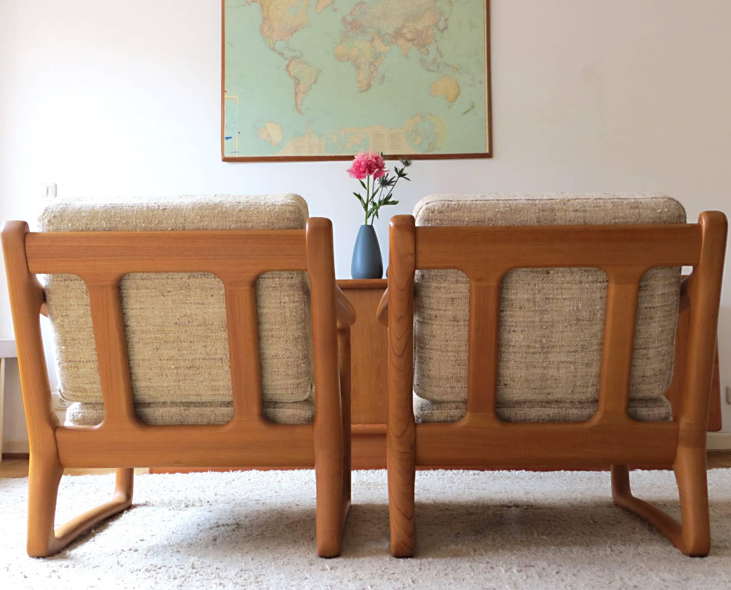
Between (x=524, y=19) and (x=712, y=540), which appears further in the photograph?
(x=524, y=19)

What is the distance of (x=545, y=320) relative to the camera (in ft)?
3.63

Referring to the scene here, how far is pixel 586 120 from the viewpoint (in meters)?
2.57

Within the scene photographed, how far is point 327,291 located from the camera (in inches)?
43.0

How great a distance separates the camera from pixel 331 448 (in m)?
1.13

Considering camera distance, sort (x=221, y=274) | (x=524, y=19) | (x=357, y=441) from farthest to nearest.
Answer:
(x=524, y=19), (x=357, y=441), (x=221, y=274)

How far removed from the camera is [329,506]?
44.4 inches

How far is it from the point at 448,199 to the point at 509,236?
0.13 metres

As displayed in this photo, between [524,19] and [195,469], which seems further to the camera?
[524,19]

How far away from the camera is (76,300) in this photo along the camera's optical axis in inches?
44.3

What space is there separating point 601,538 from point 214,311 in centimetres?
94

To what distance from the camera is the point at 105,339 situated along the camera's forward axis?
3.66 feet

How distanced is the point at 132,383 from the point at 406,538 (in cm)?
62

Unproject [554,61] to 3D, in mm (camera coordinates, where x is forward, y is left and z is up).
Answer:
(2574, -829, 1023)

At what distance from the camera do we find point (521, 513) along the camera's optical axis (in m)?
1.44

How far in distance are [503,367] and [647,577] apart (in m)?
0.44

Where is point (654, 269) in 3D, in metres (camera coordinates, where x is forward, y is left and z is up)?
(1.10, -0.54, 0.05)

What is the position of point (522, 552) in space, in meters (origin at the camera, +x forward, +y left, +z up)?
(1.17, -0.31, -0.51)

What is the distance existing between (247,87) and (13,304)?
1.78 meters

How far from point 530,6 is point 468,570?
2390 mm

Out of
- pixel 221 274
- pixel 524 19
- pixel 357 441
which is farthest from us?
pixel 524 19

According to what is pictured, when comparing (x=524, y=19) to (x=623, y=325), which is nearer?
(x=623, y=325)

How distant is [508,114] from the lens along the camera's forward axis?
2586mm
